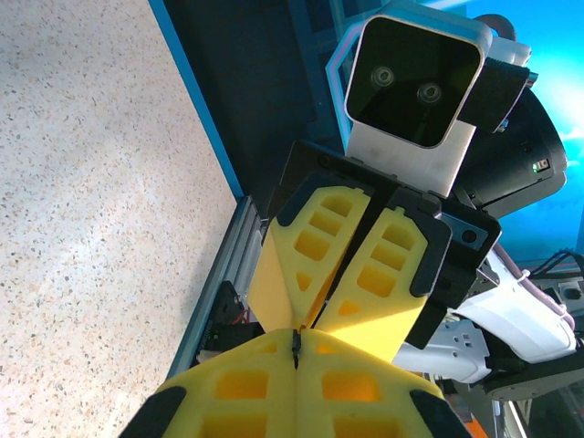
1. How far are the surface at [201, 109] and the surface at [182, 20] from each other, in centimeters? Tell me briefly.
The segment joining the surface at [201, 109] and the surface at [182, 20] has a length of 12.9cm.
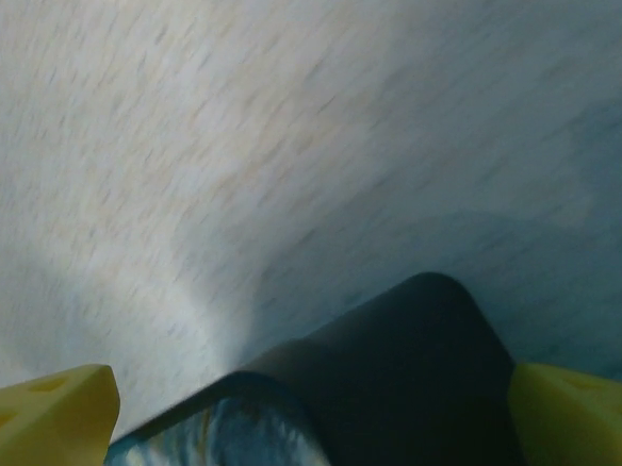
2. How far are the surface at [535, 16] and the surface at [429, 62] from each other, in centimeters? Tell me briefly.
The segment joining the surface at [535, 16] and the surface at [429, 62] has a length of 2.6cm.
